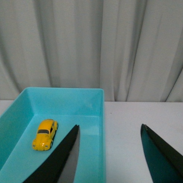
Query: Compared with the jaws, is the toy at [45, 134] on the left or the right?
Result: My answer: left.
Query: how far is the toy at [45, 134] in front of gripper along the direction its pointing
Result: Close to 21.0 centimetres.
